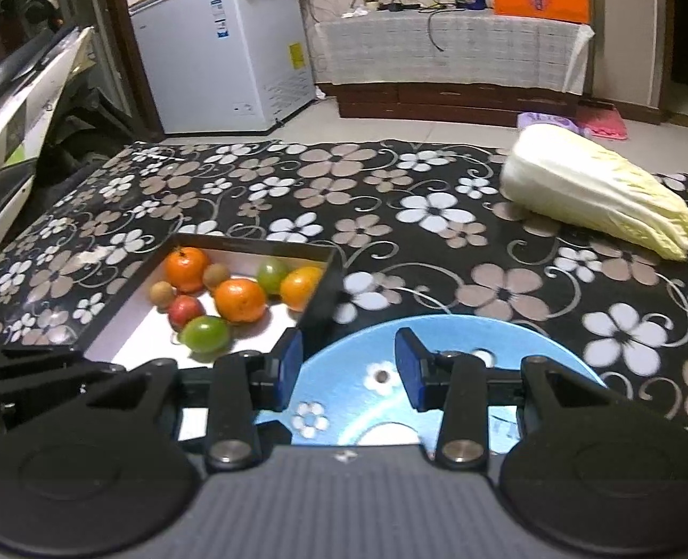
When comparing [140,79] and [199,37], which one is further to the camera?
[140,79]

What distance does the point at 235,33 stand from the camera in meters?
1.53

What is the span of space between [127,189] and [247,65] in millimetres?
1371

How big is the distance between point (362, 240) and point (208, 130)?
6.462ft

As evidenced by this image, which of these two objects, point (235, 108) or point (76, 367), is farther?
point (235, 108)

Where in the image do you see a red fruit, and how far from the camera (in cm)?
(186, 311), 29.3 cm

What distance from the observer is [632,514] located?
0.04 m

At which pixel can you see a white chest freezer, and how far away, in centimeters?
[224,57], 164.6 centimeters

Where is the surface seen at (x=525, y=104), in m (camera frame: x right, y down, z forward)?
(0.785, -0.735, 1.450)

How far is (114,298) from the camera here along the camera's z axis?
0.30m

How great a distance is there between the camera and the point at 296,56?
1.92m

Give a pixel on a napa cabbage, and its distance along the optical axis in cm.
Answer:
[597,190], 28.8 cm

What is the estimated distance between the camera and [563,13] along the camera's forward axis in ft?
3.66

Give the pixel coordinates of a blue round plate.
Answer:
(427, 334)

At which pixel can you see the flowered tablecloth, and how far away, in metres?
(448, 233), 0.362 metres

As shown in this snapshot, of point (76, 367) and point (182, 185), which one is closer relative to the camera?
point (76, 367)

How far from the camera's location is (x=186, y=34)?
1.62 metres

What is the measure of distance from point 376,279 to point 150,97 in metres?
2.31

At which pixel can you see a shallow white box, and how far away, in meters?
(139, 334), 0.319 meters

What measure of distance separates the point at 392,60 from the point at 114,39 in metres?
1.66

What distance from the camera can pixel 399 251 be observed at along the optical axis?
0.35m

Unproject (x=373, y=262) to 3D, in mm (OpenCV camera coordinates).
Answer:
(25, -15, 347)

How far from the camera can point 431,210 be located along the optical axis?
15.43 inches
